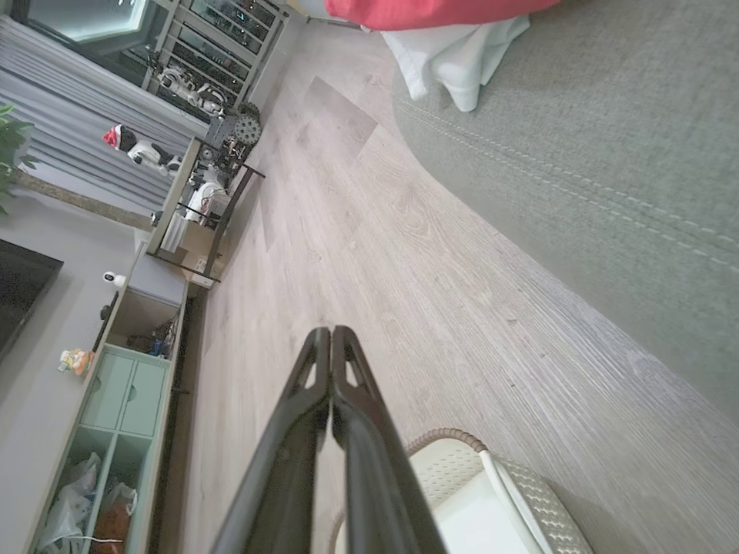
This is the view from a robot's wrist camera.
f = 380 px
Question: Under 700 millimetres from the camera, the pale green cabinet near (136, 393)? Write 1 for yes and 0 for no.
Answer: 0

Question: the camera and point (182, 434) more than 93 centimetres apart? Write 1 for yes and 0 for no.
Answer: 1

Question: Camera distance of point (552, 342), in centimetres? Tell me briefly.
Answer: In camera coordinates, point (552, 342) has a depth of 55.9 centimetres.

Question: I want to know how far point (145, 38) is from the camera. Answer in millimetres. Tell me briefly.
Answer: Looking through the camera, point (145, 38) is about 3233 millimetres away.

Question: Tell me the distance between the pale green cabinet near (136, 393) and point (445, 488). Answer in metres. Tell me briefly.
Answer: The pale green cabinet near (136, 393) and point (445, 488) sit about 1.620 metres from each other.

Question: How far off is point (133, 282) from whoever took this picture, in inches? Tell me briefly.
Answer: Point (133, 282) has a depth from the camera of 83.2 inches.

